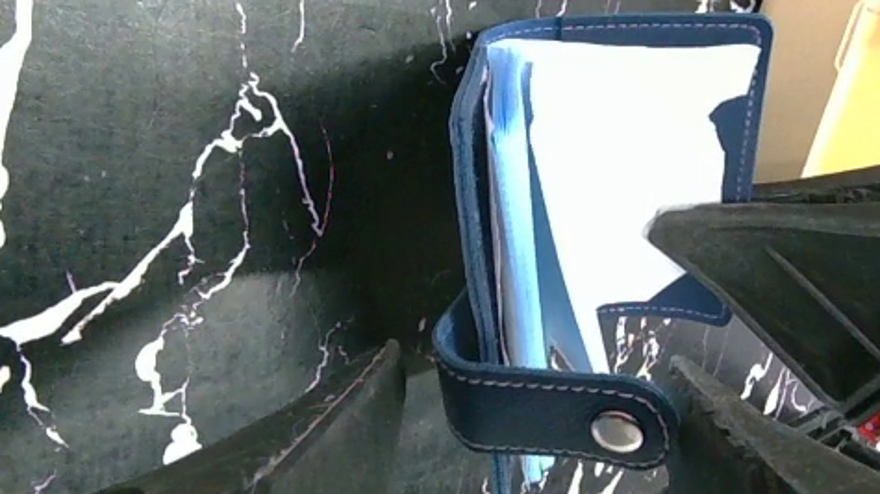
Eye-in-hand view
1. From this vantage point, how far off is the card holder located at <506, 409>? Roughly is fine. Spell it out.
Five inches
